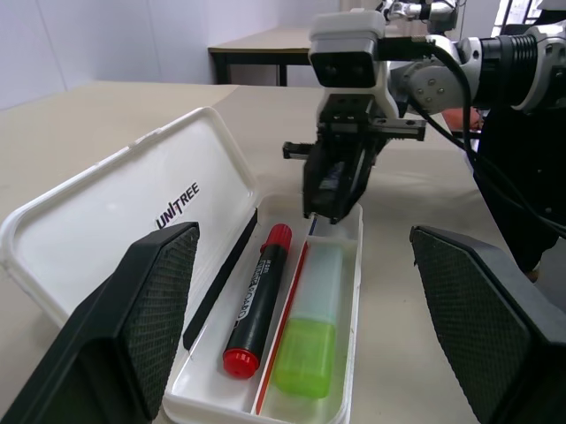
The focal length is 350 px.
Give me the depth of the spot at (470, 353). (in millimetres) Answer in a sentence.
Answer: In this image, the depth of the spot at (470, 353) is roughly 71 mm.
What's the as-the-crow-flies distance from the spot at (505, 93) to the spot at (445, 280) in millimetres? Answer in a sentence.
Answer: The spot at (445, 280) lies at a distance from the spot at (505, 93) of about 270 mm.
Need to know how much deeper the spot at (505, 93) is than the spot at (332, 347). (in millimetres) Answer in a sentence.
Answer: How much farther the spot at (505, 93) is than the spot at (332, 347) from the camera: 93 mm.
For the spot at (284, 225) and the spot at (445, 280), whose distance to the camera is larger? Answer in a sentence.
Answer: Depth comparison of the spot at (284, 225) and the spot at (445, 280): the farther is the spot at (284, 225).
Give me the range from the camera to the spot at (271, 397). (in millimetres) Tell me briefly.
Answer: The depth of the spot at (271, 397) is 169 mm.
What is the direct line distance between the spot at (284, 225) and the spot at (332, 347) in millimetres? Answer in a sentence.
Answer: The segment joining the spot at (284, 225) and the spot at (332, 347) has a length of 109 mm.
